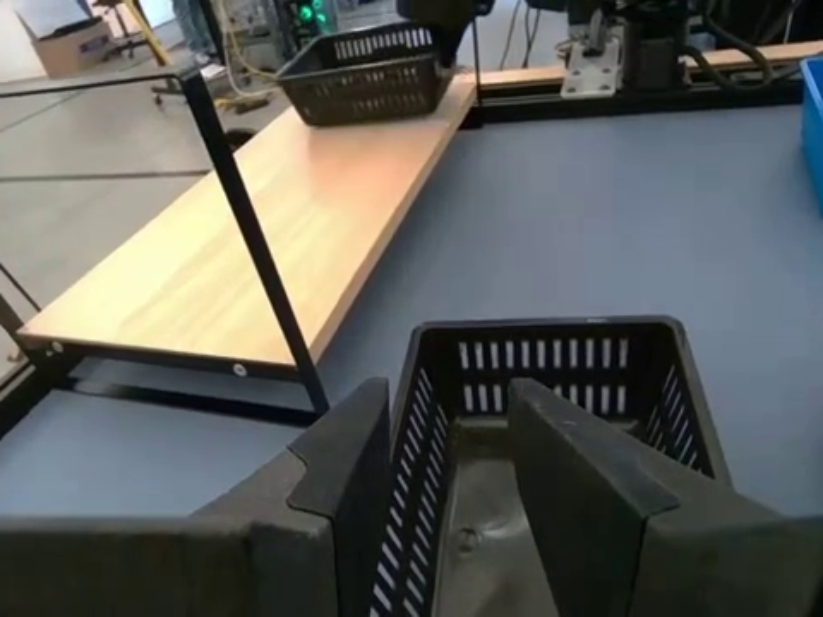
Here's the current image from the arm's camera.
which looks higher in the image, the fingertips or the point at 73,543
The fingertips

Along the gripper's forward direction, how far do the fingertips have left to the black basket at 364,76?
Approximately 41.4 cm

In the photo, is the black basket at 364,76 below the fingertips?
No

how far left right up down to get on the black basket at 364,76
Left 4.0 cm, then up 8.5 cm

